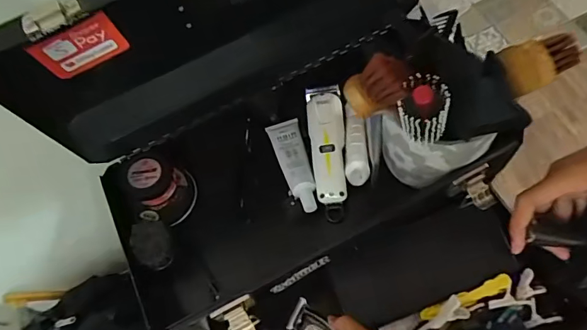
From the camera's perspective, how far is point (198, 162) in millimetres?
566

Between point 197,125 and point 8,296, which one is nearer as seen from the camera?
point 197,125

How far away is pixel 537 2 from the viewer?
5.591ft

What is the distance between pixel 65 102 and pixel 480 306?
20.74 inches

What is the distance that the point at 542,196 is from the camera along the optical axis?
393 millimetres

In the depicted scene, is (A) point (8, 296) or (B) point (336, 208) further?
(A) point (8, 296)

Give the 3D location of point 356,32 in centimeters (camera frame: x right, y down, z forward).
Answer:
(8.2, -17.3, 57.0)

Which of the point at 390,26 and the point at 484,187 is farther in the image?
the point at 390,26

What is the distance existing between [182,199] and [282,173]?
0.425 ft

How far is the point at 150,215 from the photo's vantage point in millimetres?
530

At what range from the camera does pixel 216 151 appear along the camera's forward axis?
567 mm

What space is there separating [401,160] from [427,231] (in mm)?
110

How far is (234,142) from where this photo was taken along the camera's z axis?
1.870 ft

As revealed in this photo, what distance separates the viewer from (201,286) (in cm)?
55.1

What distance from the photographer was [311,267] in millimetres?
485

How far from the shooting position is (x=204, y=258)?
56.6 cm

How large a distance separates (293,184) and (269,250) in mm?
90

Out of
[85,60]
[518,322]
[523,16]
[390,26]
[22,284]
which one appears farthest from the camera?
[523,16]

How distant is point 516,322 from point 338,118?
1.038ft

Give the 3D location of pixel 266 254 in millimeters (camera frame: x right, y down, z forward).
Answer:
(-34, 111, 541)

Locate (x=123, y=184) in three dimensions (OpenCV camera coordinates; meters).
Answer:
(-0.198, 0.022, 0.507)

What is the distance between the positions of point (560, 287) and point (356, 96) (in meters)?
0.362

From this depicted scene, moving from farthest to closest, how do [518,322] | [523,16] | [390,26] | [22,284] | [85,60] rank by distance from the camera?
[523,16], [22,284], [390,26], [518,322], [85,60]
